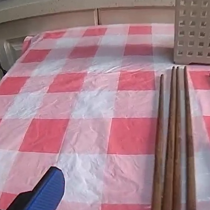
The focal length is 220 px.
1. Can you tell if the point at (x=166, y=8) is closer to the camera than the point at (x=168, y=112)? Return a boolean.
false
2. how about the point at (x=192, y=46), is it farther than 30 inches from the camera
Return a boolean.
false
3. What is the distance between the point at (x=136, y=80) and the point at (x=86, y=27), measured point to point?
I get 12.3 inches.
